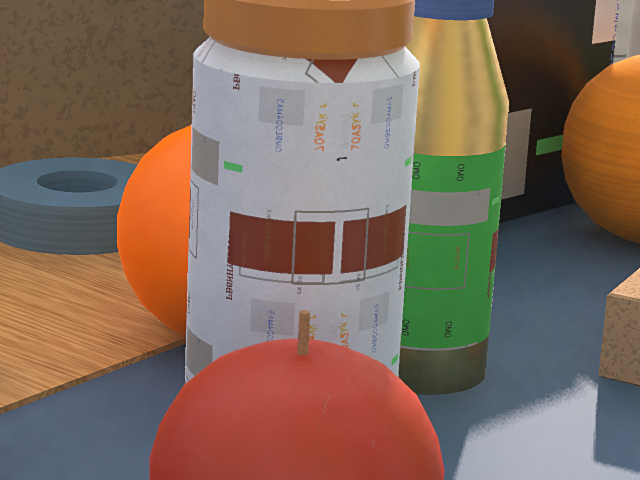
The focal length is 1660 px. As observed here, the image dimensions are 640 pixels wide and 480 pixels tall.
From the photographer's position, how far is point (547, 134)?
27.81 inches

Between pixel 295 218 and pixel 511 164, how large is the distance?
0.28 metres

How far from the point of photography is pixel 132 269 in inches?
20.94

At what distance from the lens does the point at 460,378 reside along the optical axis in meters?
0.53

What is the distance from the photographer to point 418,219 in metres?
0.51

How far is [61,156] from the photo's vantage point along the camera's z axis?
2.483ft

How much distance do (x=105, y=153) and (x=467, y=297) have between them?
294 mm

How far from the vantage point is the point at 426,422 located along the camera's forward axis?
0.38 meters

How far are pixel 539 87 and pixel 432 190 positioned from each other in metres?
0.20

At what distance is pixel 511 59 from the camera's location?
26.62 inches

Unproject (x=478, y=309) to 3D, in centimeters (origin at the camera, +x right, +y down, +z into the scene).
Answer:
(5.0, 2.2, 52.4)

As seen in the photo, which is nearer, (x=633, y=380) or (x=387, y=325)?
(x=387, y=325)

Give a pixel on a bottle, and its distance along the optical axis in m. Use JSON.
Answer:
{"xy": [453, 197], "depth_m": 0.506}

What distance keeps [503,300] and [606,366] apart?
7.7cm

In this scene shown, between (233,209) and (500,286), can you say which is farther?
(500,286)

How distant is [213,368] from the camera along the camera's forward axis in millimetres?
383

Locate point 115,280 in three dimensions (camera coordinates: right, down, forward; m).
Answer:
(-0.075, 0.015, 0.607)

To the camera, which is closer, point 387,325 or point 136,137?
point 387,325
